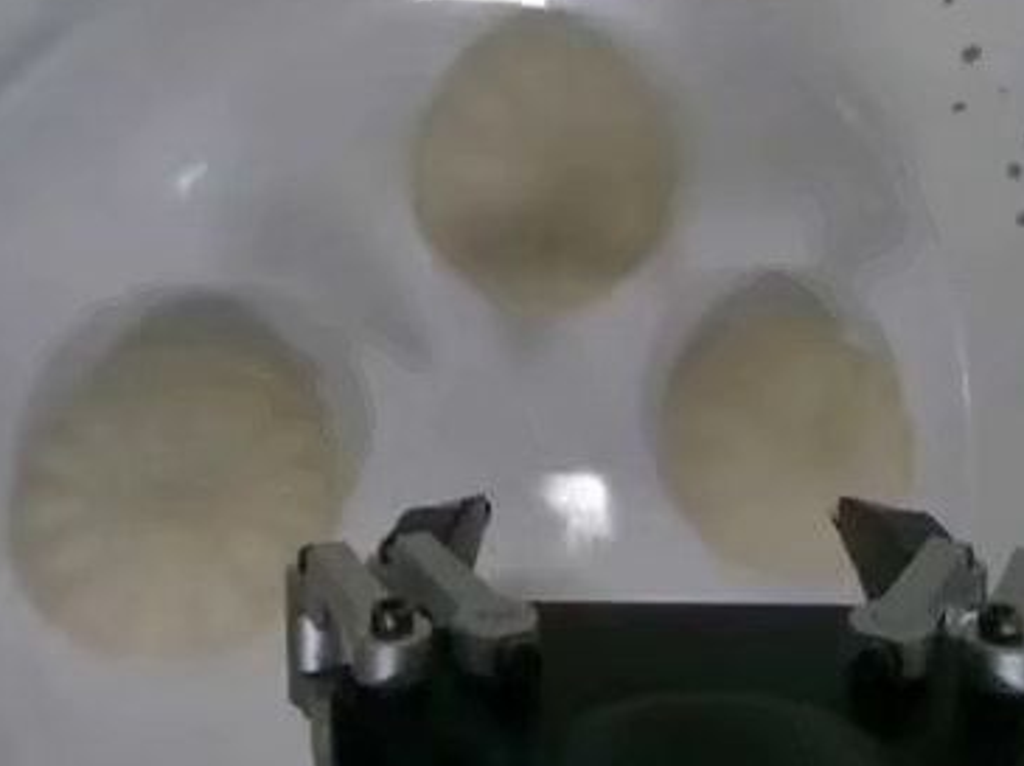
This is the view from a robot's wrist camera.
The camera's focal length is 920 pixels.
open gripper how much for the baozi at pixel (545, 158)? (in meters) roughly 0.084 m
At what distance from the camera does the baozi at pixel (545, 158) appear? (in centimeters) roughly 28.2 cm
